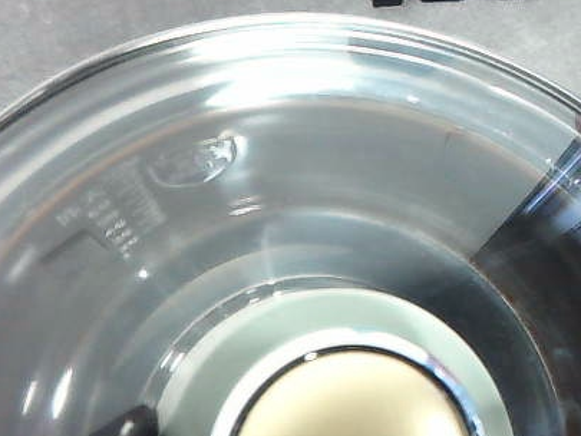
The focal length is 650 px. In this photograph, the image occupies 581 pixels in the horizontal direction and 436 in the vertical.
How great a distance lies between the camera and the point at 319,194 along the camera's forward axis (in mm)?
217

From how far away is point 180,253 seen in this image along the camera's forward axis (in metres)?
0.221

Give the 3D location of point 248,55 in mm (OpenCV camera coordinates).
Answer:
(-11, -43, 181)

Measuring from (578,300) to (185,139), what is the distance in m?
0.136

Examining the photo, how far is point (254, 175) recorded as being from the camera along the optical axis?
0.204m

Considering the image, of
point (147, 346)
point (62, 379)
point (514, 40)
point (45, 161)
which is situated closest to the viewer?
point (45, 161)

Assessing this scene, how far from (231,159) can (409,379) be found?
0.108 meters

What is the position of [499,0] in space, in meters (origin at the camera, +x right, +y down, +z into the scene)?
(0.115, -0.120, 0.358)

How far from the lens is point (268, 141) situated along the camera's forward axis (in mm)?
194

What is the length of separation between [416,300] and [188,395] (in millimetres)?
139

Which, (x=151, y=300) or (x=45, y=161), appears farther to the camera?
(x=151, y=300)

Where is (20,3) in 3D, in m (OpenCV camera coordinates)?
(-0.135, -0.108, 0.359)

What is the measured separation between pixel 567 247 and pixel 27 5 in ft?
0.967

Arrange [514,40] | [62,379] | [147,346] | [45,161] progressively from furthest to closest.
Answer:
[514,40] > [147,346] > [62,379] > [45,161]

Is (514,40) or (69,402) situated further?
(514,40)

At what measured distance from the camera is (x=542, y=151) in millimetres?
187

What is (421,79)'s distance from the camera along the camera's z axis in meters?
0.186

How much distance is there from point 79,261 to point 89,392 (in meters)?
0.050

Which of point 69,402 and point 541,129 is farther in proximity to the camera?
point 69,402

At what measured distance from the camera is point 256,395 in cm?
10.6

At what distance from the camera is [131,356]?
232 mm

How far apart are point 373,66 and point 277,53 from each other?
0.027 meters

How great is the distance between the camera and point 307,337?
111mm
